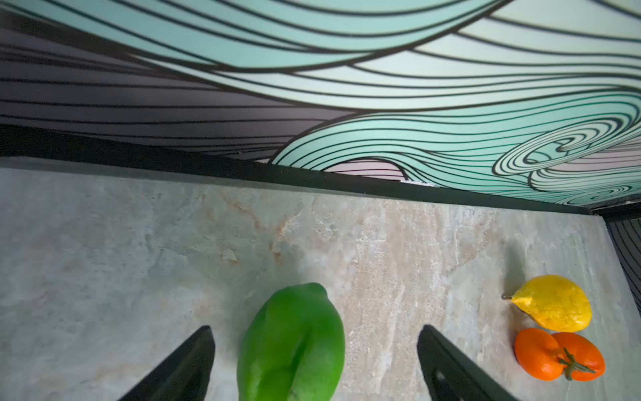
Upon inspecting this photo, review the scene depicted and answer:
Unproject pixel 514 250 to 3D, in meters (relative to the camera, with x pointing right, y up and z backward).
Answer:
(0.251, -0.054, -0.284)

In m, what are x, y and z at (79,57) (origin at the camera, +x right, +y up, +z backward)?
(-0.100, 0.058, -0.095)

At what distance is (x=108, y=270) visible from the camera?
0.12 meters

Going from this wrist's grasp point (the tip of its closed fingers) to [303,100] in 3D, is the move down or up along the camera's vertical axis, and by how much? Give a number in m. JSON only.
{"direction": "up", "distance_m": 0.108}

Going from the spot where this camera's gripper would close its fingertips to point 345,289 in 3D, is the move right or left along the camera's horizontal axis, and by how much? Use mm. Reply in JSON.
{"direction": "right", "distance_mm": 22}

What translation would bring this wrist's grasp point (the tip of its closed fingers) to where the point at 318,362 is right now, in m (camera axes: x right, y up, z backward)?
(0.001, -0.019, -0.010)

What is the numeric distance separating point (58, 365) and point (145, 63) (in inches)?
5.27

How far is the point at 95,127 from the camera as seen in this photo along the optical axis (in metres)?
0.13

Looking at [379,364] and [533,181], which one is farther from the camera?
[533,181]

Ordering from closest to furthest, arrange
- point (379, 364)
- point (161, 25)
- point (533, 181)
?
point (161, 25)
point (379, 364)
point (533, 181)

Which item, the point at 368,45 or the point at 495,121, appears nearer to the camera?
the point at 368,45

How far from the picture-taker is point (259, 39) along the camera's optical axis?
0.325ft

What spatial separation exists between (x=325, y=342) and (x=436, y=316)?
5.63 inches

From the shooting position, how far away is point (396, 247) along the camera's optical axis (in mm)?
203

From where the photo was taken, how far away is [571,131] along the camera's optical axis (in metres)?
0.21

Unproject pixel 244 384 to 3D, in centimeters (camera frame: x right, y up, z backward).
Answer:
(-3.2, -7.6, -10.1)

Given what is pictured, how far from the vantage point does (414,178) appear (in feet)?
0.82

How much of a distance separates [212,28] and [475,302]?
0.29 m

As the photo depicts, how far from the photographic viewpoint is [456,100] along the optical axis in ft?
0.50

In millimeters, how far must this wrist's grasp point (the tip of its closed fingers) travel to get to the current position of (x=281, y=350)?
21

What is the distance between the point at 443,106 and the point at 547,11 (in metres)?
0.06

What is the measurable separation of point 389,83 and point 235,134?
10.2cm

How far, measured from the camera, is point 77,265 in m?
0.11

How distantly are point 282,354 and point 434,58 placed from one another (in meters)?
0.16

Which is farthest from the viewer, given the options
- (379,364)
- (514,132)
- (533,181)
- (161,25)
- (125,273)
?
(533,181)

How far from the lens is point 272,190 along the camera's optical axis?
16.6 cm

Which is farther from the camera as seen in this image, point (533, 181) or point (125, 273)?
point (533, 181)
